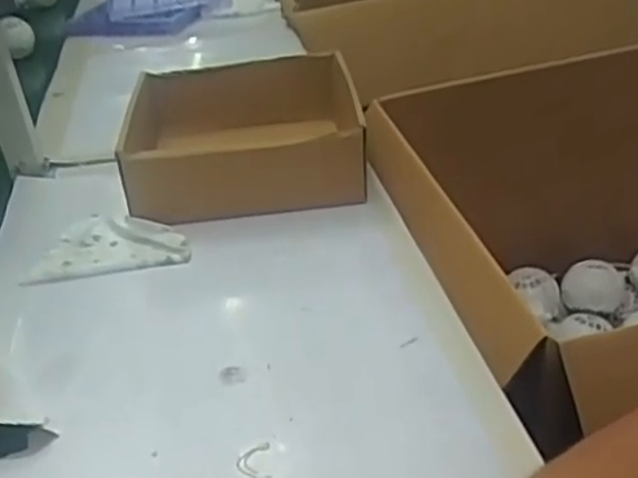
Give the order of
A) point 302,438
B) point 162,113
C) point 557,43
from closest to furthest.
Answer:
point 302,438 < point 162,113 < point 557,43

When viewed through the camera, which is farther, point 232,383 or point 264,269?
point 264,269

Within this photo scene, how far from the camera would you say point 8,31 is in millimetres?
1137

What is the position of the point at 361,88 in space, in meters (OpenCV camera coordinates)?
(0.067, -0.243, 1.249)

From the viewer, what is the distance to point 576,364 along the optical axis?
1.452 feet

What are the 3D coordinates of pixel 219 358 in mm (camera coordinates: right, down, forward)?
(-64, 76, 482)

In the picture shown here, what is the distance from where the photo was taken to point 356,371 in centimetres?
47.9

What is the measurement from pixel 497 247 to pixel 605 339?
1.537 feet

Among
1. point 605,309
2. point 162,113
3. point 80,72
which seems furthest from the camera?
point 80,72

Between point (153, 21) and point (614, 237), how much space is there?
0.680m

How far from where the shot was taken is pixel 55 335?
0.503 m

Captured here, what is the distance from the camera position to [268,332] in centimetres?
49.6

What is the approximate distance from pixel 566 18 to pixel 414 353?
91.8cm

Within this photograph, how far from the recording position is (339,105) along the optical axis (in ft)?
2.699

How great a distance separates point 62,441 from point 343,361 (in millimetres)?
176

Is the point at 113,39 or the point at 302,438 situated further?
the point at 113,39

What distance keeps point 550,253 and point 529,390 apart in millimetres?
492

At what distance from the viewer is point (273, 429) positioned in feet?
1.411

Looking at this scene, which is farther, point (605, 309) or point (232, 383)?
point (605, 309)

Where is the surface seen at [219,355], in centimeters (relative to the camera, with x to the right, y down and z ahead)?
(-6.4, 7.5, 48.3)

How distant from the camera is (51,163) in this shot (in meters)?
0.728

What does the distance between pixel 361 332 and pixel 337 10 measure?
2.124 ft

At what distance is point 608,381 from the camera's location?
444 millimetres
